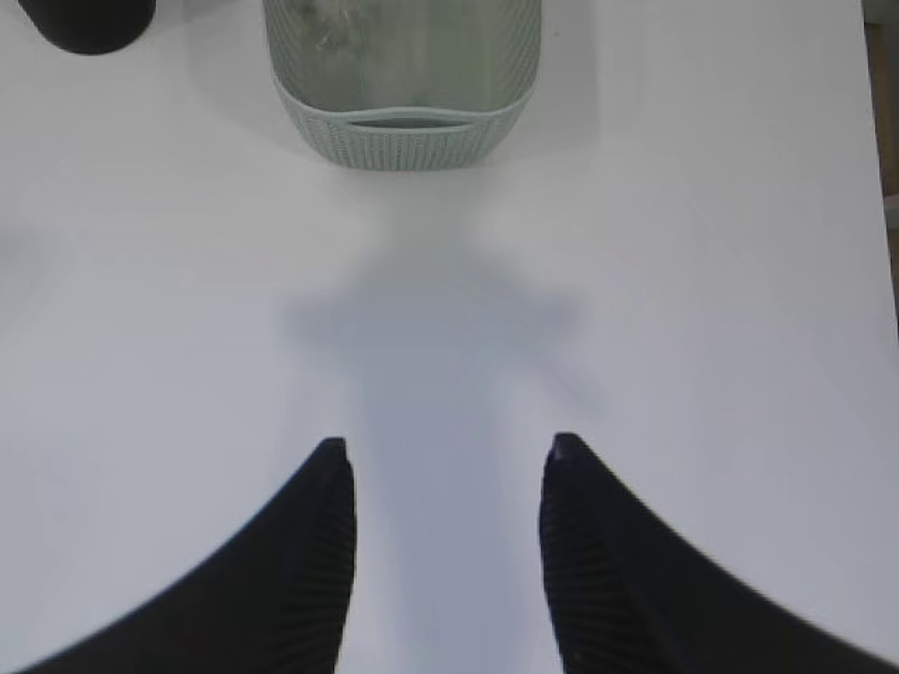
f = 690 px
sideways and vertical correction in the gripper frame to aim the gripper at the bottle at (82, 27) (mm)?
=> Left 217 mm and up 55 mm
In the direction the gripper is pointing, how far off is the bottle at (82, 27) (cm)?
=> 36.9 cm
